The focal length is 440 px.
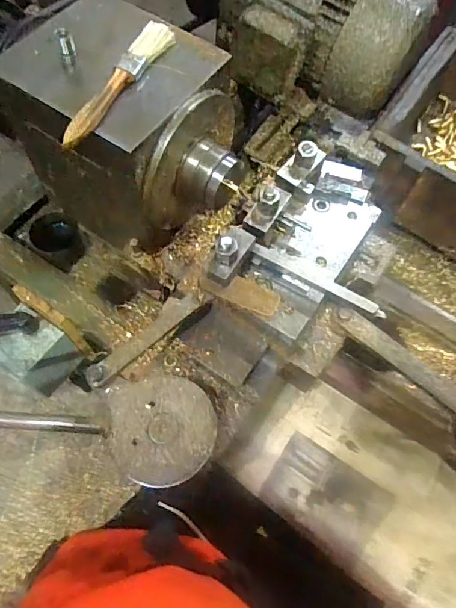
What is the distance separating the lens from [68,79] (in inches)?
16.80

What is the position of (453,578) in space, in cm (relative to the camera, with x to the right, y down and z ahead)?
(24.7, 30.1, 48.6)

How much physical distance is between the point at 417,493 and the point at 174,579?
0.941ft

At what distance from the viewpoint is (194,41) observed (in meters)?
0.423

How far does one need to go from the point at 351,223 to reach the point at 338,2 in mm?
318

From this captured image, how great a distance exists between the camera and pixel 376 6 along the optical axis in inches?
21.92

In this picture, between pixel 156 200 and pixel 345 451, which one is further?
pixel 345 451

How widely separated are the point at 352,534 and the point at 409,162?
474mm

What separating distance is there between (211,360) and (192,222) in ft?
0.680

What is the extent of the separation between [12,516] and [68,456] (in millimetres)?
197

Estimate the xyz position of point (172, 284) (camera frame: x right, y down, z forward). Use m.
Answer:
(-0.068, -0.024, 0.537)

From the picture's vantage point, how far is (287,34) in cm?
56.8

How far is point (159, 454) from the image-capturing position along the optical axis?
395 mm

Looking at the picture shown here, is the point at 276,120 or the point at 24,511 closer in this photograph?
the point at 276,120

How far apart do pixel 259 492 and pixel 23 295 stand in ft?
1.415

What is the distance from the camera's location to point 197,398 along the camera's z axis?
416mm

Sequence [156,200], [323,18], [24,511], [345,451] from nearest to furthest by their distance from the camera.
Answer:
[156,200] < [345,451] < [323,18] < [24,511]

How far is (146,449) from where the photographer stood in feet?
1.306

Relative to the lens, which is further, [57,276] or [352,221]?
[57,276]

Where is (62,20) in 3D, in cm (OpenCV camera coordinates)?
(-16.3, -27.9, 43.7)

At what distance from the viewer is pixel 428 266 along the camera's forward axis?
698 millimetres

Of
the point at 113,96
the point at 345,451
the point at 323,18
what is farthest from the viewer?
the point at 323,18

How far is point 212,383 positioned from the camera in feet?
1.489
